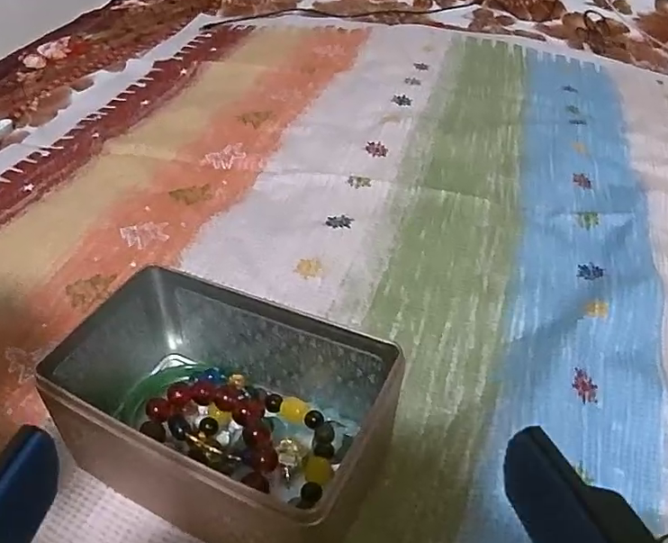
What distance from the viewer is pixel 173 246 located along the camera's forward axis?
0.39m

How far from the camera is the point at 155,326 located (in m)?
0.29

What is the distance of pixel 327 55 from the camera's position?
2.272 ft

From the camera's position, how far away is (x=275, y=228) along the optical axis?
414 millimetres

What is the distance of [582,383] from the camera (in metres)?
0.29

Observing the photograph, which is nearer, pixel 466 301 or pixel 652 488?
pixel 652 488

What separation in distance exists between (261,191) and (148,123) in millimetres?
204

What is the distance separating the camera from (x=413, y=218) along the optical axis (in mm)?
423

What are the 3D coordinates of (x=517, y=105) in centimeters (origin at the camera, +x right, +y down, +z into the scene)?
(20.7, -18.4, 57.7)

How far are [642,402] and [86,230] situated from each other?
16.37 inches

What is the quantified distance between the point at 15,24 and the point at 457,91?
808mm

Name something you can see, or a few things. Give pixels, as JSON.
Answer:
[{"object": "open metal tin", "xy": [104, 411]}]

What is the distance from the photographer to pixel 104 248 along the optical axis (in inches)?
15.38

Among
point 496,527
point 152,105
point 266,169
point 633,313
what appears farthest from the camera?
point 152,105

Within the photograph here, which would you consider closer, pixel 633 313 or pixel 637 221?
pixel 633 313

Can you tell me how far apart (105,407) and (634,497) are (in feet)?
0.92

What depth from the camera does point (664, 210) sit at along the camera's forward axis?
41.5cm

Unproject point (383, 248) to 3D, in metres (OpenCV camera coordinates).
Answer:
(0.035, -0.017, 0.394)
